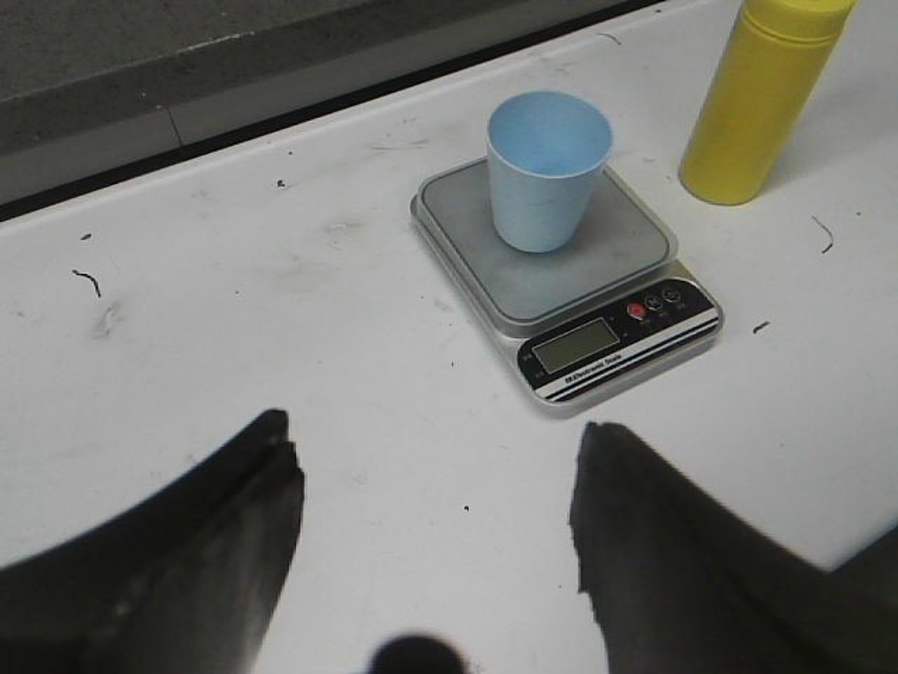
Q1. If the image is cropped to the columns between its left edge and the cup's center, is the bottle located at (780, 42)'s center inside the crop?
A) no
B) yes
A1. A) no

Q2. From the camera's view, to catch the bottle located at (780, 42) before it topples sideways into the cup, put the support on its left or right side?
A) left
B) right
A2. A) left

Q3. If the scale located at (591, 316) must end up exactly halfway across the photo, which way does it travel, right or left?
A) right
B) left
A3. B) left

